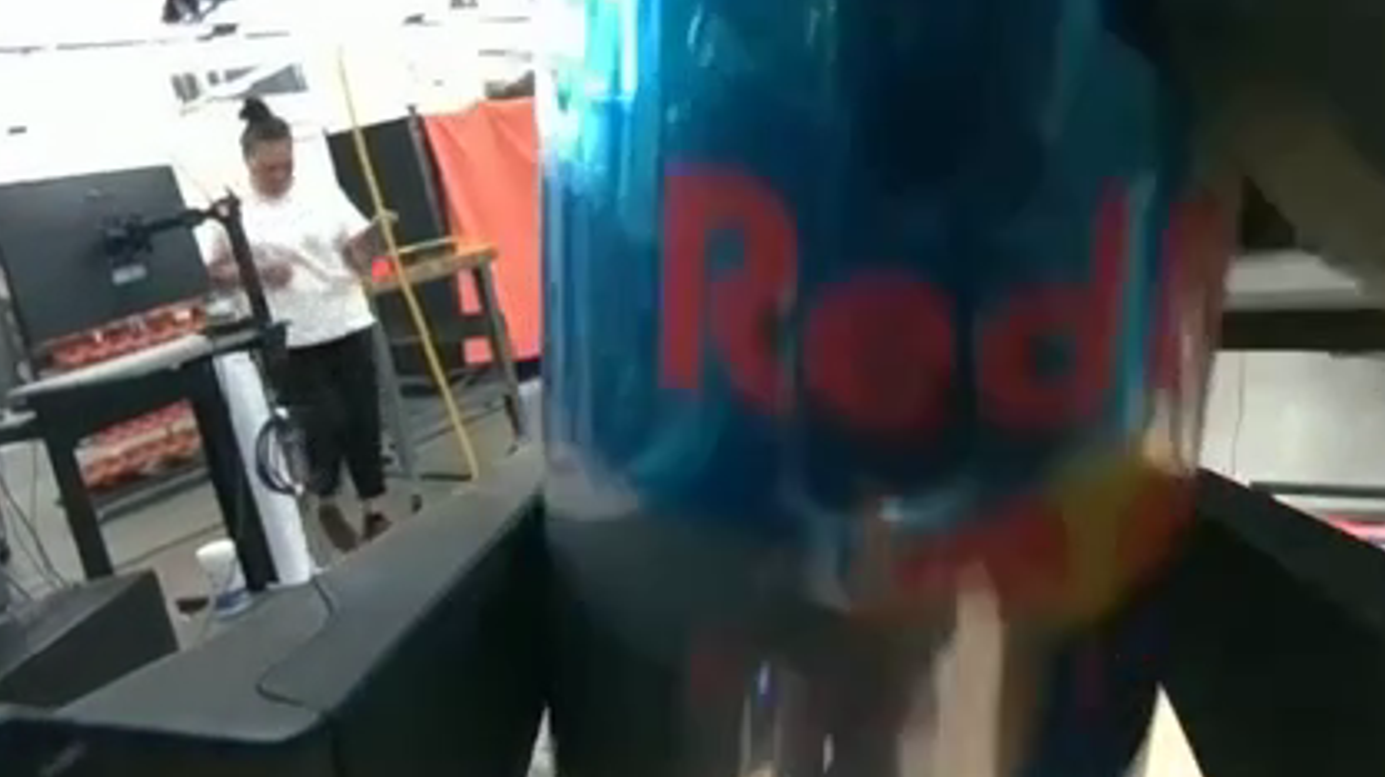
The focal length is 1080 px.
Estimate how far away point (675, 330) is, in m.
0.07
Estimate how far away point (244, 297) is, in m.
3.29
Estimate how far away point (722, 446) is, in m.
0.08
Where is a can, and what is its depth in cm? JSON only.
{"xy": [888, 207], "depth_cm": 7.0}
